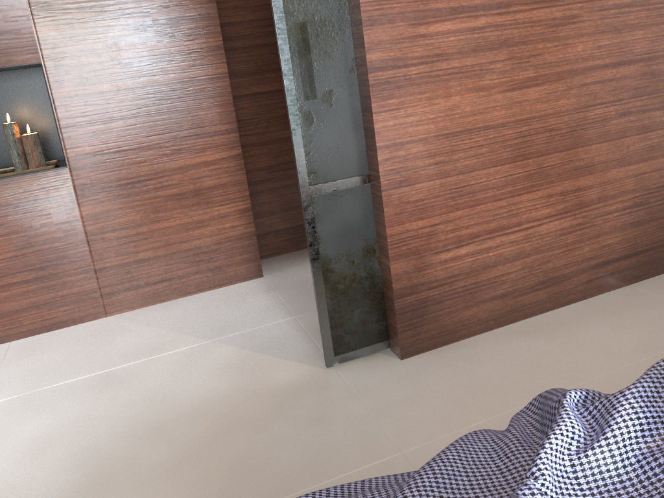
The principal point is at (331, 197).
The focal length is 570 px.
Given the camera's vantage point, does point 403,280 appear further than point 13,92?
No

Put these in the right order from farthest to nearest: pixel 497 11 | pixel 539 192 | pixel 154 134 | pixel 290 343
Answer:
1. pixel 154 134
2. pixel 290 343
3. pixel 539 192
4. pixel 497 11

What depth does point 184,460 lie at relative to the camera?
5.84 ft

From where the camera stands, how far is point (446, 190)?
2.11 meters

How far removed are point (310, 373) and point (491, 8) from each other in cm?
150

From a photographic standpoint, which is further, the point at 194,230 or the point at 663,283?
the point at 194,230

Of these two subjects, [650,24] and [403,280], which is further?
[650,24]

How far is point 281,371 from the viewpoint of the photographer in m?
2.22

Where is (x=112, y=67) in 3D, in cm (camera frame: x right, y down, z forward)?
(-106, -63, 277)

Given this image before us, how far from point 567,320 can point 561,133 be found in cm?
75

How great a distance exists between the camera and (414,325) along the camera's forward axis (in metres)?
2.17

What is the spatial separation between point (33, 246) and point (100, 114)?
2.36ft

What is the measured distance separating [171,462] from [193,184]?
1532mm

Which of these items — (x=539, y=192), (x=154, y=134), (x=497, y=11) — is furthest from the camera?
(x=154, y=134)

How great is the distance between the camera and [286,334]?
8.23 ft

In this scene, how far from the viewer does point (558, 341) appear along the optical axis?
2162mm

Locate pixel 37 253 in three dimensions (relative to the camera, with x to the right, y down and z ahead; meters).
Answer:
(-1.44, 0.27, 2.80)

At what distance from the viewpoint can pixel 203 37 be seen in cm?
289

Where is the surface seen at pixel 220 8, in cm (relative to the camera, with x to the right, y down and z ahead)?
(-62, -105, 318)

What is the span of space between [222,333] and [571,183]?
1643 mm

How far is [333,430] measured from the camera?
182 cm

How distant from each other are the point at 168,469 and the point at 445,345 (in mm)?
1091

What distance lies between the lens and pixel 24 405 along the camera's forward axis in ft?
7.29
